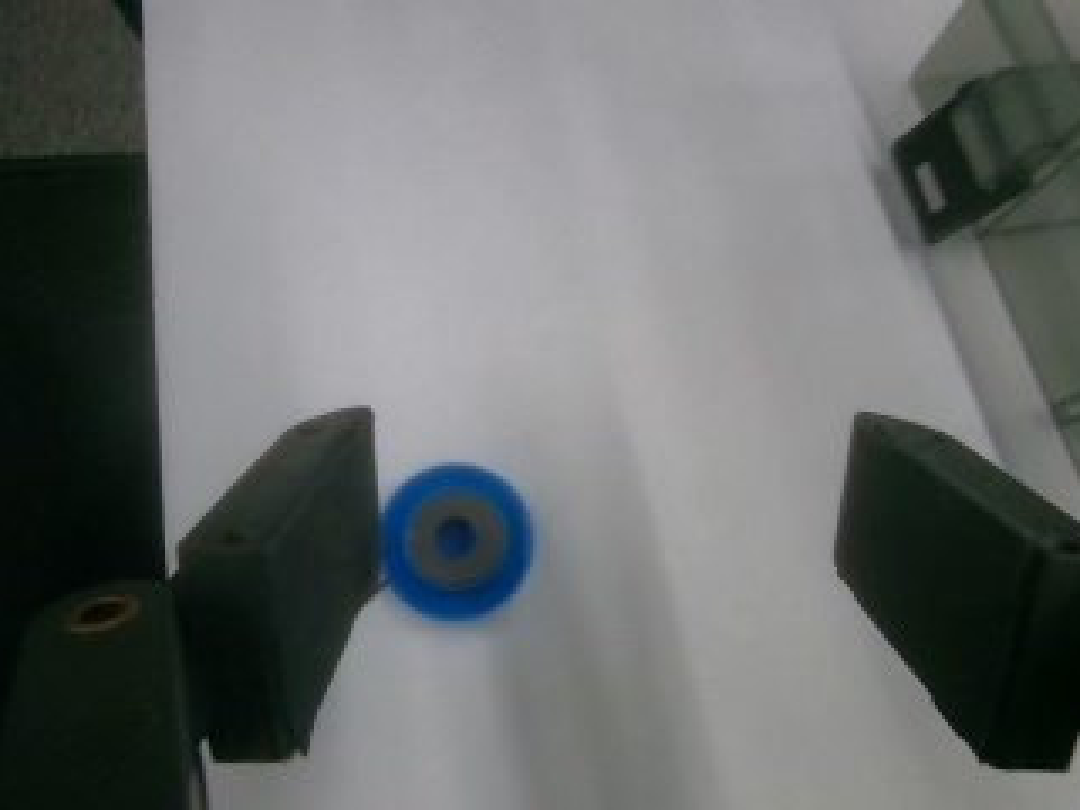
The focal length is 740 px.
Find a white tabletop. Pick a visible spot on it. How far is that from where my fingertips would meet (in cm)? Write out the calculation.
Where the fingertips would meet: pixel (600, 448), depth ≈ 11.2 cm
White tabletop: pixel (588, 254), depth ≈ 16.7 cm
Ahead = object depth − fingertip depth = 16.7 − 11.2 = 5.5 cm
Right of the fingertips ≈ 0.2 cm
Down from the fingertips ≈ -4.1 cm
Total distance = √(ahead² + right² + down²) = √(5.5² + 0.2² + (-4.1)²) = 6.9 cm
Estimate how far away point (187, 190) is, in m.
0.16
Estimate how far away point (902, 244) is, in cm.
17.5
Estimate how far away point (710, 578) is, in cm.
14.6
